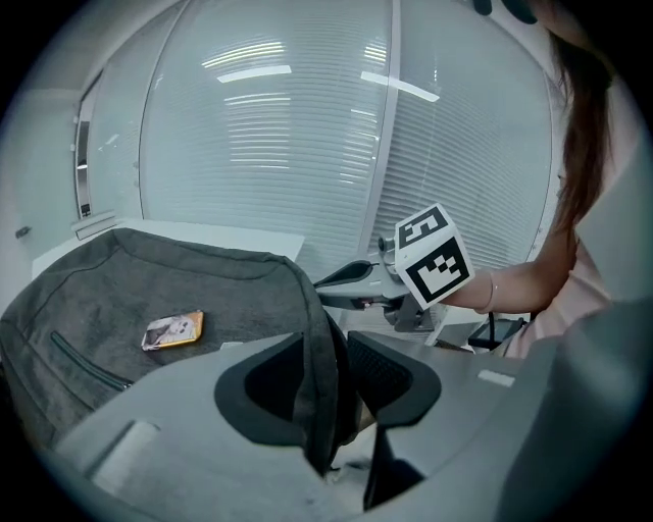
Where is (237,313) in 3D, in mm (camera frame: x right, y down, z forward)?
(-100, 62, 152)

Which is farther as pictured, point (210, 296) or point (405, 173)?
point (405, 173)

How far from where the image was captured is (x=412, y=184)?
46.6cm

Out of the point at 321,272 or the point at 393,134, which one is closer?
the point at 393,134

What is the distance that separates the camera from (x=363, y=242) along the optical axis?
1.774ft

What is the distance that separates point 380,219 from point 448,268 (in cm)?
44.1

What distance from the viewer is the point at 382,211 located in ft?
1.673

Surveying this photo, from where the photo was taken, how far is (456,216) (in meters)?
0.506

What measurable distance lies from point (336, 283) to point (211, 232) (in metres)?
0.469

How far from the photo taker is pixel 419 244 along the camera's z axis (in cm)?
11.9

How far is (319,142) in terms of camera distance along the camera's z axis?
423 mm

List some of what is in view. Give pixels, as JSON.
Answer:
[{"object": "small orange card", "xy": [170, 329]}, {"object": "bag", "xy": [112, 306]}]

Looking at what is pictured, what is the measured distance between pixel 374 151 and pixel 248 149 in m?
0.424

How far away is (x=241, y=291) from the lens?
0.595 feet

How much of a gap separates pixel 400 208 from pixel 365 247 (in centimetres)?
18.8

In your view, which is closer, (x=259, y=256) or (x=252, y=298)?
(x=252, y=298)

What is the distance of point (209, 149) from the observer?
41.6 cm

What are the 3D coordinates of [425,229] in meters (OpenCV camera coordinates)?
(0.092, -0.026, 0.127)
